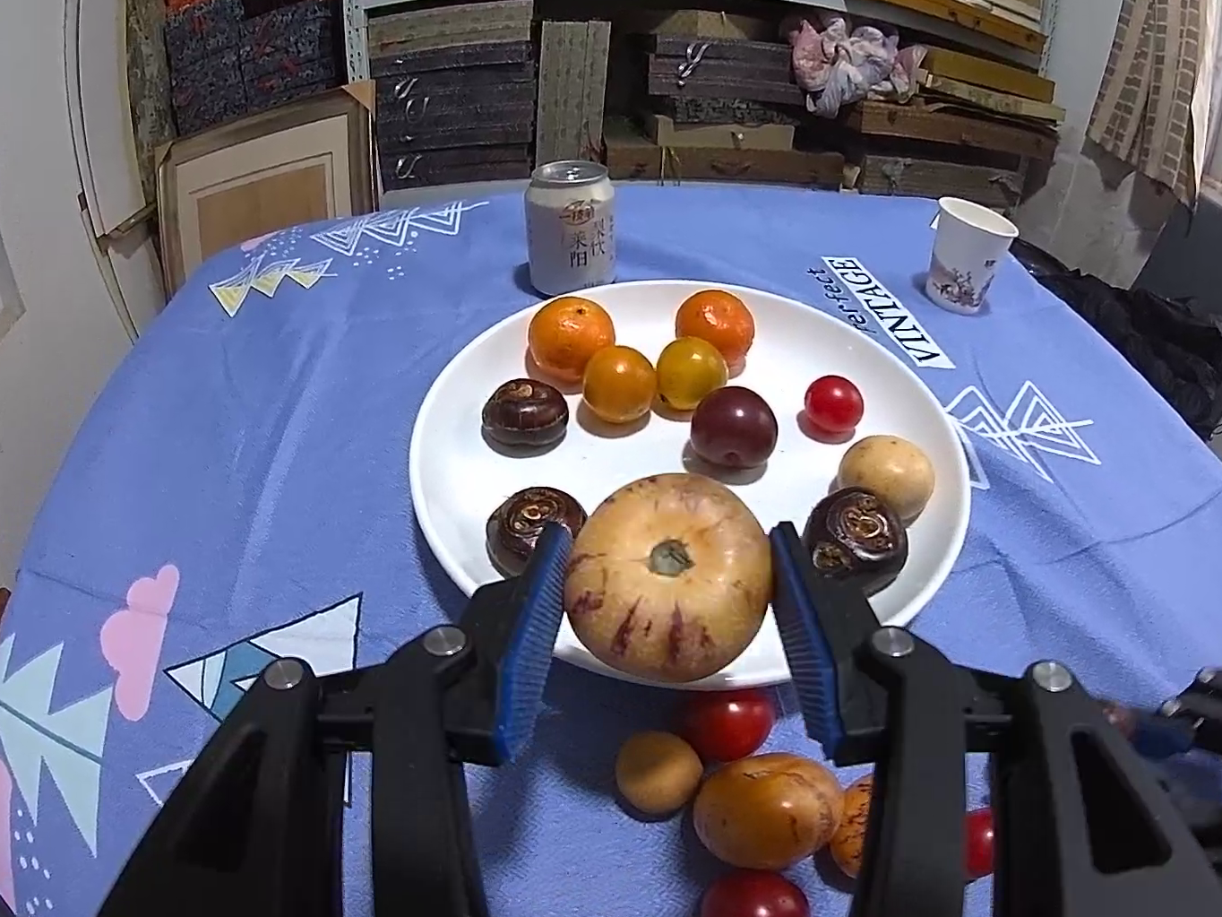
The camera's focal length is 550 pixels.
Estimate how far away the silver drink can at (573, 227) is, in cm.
38.5
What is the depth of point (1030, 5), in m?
1.020
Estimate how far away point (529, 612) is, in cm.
8.9
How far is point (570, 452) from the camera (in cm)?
26.6
